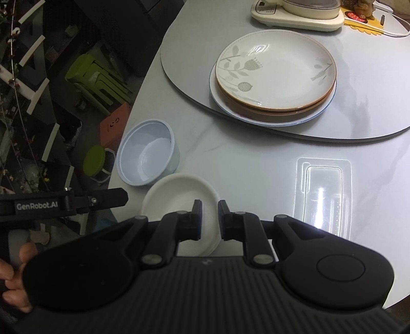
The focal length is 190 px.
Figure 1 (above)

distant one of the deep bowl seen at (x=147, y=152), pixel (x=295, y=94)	The deep bowl seen at (x=147, y=152)
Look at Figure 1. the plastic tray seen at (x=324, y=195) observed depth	0.221 metres
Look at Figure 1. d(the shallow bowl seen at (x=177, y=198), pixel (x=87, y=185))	1.610 metres
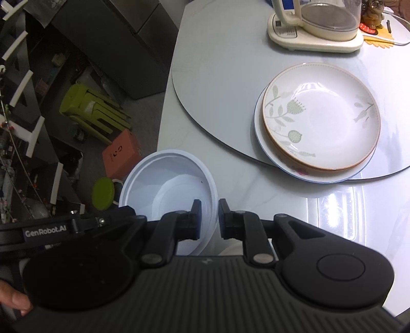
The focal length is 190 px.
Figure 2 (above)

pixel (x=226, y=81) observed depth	0.379 metres
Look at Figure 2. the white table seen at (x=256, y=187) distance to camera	0.298 metres
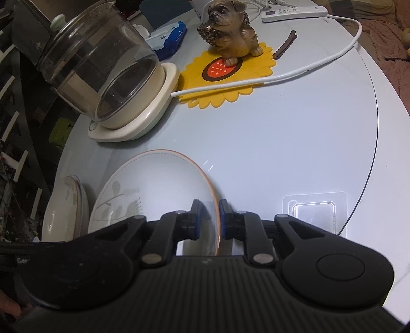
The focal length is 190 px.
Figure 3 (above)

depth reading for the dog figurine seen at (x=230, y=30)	0.223 metres
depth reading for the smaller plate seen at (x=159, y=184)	0.197 metres
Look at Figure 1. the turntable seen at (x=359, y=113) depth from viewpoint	0.219 metres
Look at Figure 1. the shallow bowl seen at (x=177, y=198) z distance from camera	0.189 metres
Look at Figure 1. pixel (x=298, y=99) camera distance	0.227 metres
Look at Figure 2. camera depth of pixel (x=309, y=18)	0.263 metres
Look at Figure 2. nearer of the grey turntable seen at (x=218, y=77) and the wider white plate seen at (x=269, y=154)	The wider white plate
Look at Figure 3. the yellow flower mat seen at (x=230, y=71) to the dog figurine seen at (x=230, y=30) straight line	0.067 metres
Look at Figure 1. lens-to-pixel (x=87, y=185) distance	1.419 metres
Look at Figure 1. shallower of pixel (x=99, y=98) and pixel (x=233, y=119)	Pixel (x=233, y=119)
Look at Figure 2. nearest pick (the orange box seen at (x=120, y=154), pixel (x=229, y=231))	Pixel (x=229, y=231)
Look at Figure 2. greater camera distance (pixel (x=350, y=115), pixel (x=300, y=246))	Pixel (x=350, y=115)
